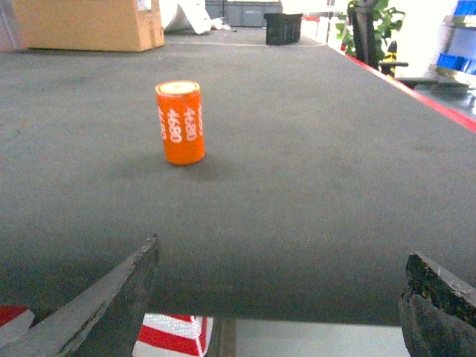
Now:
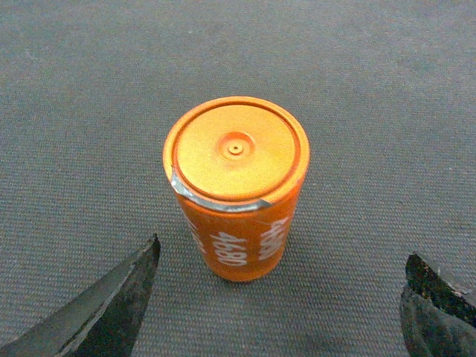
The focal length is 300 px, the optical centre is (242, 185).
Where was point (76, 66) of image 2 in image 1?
[103, 108]
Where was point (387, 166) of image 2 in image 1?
[254, 133]
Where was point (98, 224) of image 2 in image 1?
[111, 147]
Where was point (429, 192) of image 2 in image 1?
[271, 139]
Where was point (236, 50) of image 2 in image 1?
hidden
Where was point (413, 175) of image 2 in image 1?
[265, 135]
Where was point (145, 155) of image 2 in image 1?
[136, 131]
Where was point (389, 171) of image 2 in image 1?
[254, 134]
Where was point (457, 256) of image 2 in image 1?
[276, 153]
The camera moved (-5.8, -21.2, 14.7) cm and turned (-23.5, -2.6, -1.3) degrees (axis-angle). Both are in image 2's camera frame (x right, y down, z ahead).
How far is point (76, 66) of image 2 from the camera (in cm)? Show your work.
In image 1: (103, 108)
Lens distortion: small
Without the rotation = (103, 108) rotated by (23.5, 2.6, 1.3) degrees = (94, -49)
Disparity in y = -49 - 66 = -115 px
Pixels from centre = -49 - 185 = -234 px
Depth = (focal length * move down - pixels from centre * move ahead) / disparity = (300 * (-21.2) - (-234) * 14.7) / (-115) = (-6360 - (-3439.8)) / (-115) = -2920.2 / (-115) = 25.4 cm
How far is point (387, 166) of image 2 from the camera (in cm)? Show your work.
In image 1: (254, 133)
Lens distortion: small
Without the rotation = (254, 133) rotated by (23.5, 2.6, 1.3) degrees = (274, -12)
Disparity in y = -12 - 166 = -178 px
Pixels from centre = -12 - 185 = -197 px
Depth = (focal length * move down - pixels from centre * move ahead) / disparity = (300 * (-21.2) - (-197) * 14.7) / (-178) = (-6360 - (-2895.9)) / (-178) = -3464.1 / (-178) = 19.5 cm
